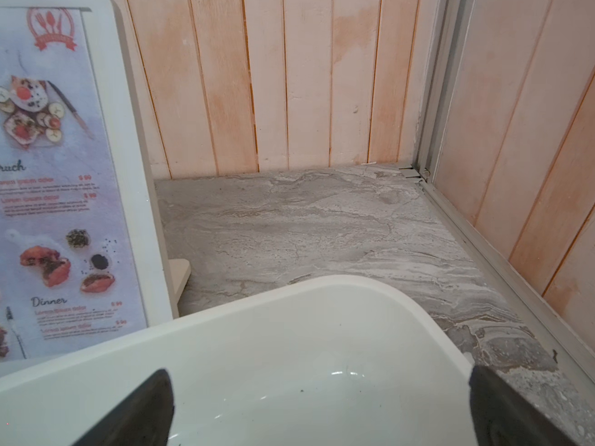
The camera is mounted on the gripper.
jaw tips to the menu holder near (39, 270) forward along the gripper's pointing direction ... 8.8 centimetres
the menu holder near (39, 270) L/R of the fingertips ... left
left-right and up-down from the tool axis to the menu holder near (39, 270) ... left by 17.5 centimetres, down by 2.5 centimetres
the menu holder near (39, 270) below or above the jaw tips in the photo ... above
